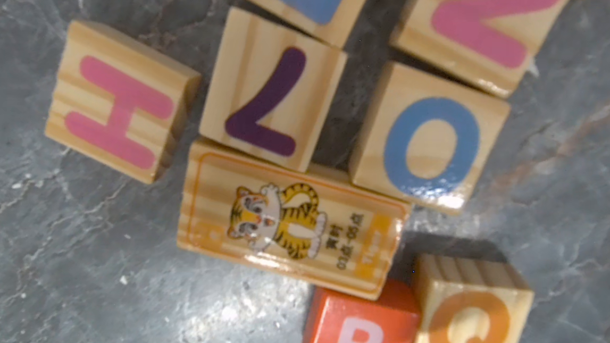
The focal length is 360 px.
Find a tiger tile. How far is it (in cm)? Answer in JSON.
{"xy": [290, 221], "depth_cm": 9.7}
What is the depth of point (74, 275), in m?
0.123
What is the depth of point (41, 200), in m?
0.115
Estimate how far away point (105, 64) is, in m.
0.087
